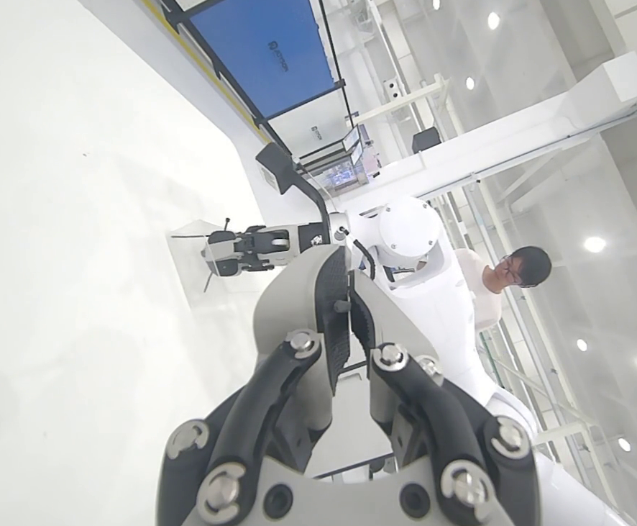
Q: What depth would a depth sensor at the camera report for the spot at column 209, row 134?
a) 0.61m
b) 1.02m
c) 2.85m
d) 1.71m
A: a
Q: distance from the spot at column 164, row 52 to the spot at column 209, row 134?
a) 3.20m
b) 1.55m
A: b
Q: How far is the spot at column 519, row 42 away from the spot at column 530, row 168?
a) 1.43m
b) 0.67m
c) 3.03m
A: a
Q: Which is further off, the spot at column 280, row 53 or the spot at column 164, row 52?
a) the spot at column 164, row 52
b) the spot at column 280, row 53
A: b
